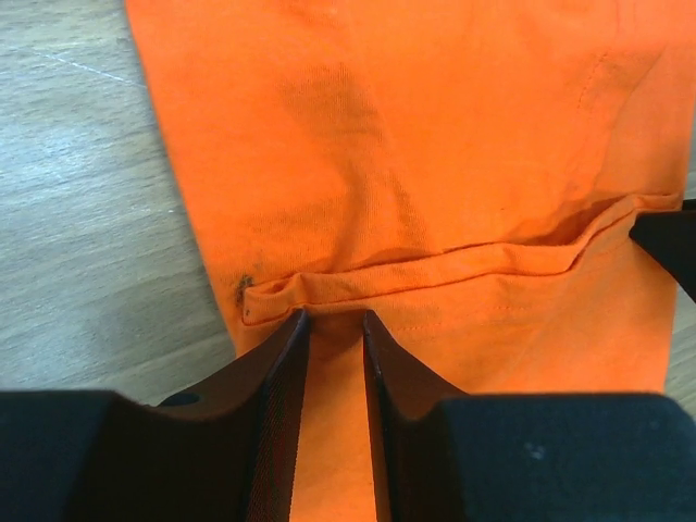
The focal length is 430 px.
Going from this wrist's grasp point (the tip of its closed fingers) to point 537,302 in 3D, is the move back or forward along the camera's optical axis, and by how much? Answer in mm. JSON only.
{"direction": "forward", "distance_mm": 32}

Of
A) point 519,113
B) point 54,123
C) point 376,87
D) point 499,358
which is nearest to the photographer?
point 54,123

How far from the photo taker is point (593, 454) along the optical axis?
1.21 inches

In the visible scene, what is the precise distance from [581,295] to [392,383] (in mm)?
151

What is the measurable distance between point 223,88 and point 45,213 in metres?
0.063

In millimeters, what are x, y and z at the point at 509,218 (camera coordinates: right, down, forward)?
(64, -19, 172)

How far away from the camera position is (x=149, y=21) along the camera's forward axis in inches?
4.53

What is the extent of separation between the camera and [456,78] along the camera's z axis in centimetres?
15.1

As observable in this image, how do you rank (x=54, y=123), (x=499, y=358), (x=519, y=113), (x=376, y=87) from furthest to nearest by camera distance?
(x=499, y=358), (x=519, y=113), (x=376, y=87), (x=54, y=123)

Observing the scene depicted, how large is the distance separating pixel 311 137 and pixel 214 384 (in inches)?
3.39

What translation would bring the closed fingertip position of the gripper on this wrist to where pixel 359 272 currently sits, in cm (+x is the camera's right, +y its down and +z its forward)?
(0.9, -1.7, 0.0)

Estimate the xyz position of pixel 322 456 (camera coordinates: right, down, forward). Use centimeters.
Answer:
(-1.1, 7.4, 16.5)

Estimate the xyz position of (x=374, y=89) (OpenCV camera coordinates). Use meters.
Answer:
(0.008, -0.058, 0.140)

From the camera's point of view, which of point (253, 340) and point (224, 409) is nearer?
point (224, 409)

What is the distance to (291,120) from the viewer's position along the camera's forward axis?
0.442 ft

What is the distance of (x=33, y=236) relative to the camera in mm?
121

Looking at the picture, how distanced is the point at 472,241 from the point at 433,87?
2.35 inches

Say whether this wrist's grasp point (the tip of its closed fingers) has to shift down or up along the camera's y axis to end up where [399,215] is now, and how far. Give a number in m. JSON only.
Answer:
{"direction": "up", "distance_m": 0.037}

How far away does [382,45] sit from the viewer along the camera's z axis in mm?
138

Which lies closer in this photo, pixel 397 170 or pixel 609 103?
pixel 397 170

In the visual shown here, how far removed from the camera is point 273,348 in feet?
0.352

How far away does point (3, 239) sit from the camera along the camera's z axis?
0.119 metres

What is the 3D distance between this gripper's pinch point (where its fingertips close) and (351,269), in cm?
1.9

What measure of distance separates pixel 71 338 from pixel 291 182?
84 millimetres

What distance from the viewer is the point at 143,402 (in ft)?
0.480

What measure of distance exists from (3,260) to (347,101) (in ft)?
0.367
